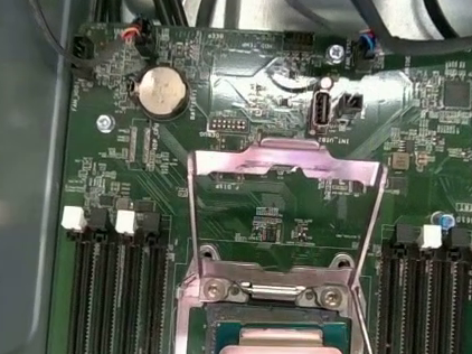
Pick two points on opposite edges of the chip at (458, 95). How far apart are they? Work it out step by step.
Actual size ≈ 1.2 cm
Edge pixels: (443, 95), (471, 95)
Apparent size = 471 - 443 = 28 px
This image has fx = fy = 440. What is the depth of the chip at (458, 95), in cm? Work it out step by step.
Distance = focal length * actual size / apparent size = 440 * 1.2 / 28 = 18.9 cm
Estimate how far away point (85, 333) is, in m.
0.179
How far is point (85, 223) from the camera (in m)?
0.171
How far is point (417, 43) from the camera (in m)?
0.176
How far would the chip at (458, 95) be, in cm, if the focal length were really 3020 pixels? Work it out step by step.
Distance = focal length * actual size / apparent size = 3020 * 1.2 / 28 = 129.4 cm
